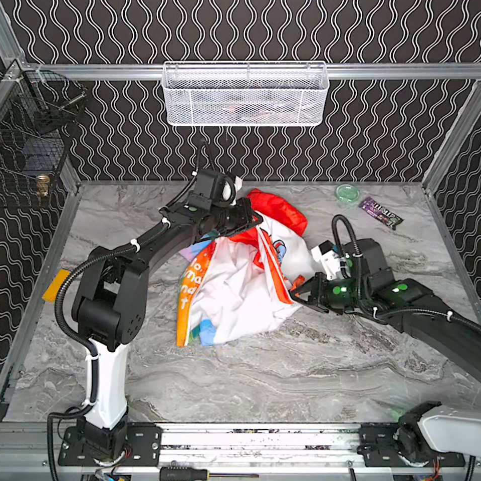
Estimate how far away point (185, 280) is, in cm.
97.5
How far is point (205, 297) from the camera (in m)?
0.93
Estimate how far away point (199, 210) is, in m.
0.73
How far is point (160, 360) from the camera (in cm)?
87.2
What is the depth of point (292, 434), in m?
0.78
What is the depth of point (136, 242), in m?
0.57
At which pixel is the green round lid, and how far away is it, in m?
(349, 196), 1.178 m
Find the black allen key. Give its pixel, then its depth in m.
(353, 476), 0.719 m
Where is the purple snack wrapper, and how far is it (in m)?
(368, 204), 1.150 m
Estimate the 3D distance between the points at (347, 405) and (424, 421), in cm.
19.8
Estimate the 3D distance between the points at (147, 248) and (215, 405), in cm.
43.2
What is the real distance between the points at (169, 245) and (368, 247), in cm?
34.3
